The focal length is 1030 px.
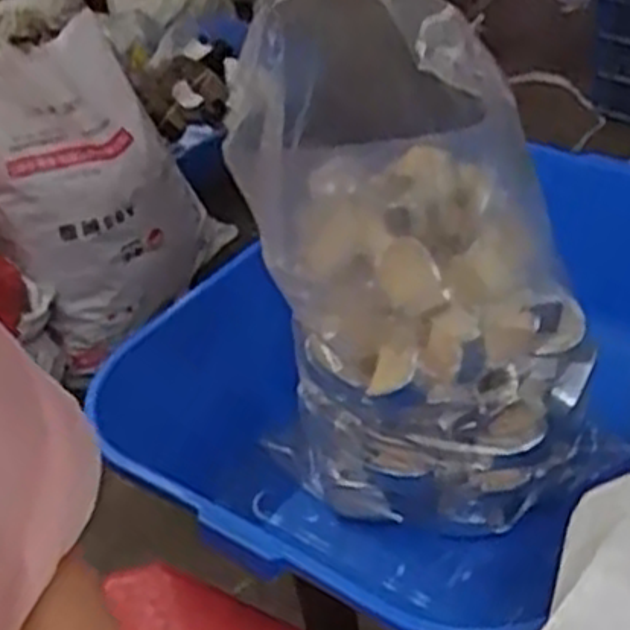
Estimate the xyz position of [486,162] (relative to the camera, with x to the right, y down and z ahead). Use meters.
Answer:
(0.127, -0.113, 0.767)

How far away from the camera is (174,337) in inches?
45.33

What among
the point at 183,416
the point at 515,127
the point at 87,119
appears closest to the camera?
the point at 515,127

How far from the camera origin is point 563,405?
0.867 m

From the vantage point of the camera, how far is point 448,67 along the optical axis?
0.759 meters

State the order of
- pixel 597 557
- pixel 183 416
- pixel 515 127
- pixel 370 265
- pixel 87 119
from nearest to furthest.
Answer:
pixel 597 557 < pixel 515 127 < pixel 370 265 < pixel 183 416 < pixel 87 119

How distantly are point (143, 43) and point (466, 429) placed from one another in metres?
1.799

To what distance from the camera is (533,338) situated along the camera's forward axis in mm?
774

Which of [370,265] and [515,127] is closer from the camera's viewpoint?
[515,127]

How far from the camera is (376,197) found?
86.1 cm

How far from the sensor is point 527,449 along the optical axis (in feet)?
2.762

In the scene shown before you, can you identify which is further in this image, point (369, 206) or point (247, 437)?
point (247, 437)

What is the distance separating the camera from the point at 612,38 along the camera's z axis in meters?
2.400

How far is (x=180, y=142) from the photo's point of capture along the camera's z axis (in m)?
2.214

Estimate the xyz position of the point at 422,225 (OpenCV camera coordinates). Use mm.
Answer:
(84, -69, 808)

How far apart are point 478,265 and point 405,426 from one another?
5.82 inches

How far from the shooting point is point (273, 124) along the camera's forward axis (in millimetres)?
828

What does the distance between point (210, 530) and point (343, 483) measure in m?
0.213

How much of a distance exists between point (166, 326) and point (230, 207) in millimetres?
1021

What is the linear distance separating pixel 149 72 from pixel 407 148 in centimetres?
165.1

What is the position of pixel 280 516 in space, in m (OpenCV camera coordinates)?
(-0.034, 0.199, 1.009)

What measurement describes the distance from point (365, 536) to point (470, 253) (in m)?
0.303

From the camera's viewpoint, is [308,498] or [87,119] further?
[87,119]
